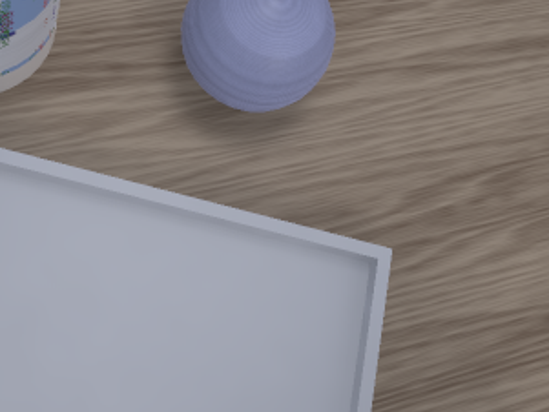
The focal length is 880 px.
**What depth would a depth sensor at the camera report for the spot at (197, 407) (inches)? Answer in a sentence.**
In this image, the depth of the spot at (197, 407) is roughly 12.1 inches.

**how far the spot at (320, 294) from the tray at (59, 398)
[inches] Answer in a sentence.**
Between the spot at (320, 294) and the tray at (59, 398), the distance is 4.0 inches.

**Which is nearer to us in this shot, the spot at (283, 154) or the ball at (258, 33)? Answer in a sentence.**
Checking the spot at (283, 154) against the ball at (258, 33), the one with less depth is the ball at (258, 33).

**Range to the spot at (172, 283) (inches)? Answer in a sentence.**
The spot at (172, 283) lies at roughly 12.5 inches from the camera.

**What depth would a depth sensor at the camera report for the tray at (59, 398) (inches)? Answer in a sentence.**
The estimated depth of the tray at (59, 398) from the camera is 11.6 inches.

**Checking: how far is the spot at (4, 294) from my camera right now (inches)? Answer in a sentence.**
The image puts the spot at (4, 294) at a depth of 11.8 inches.

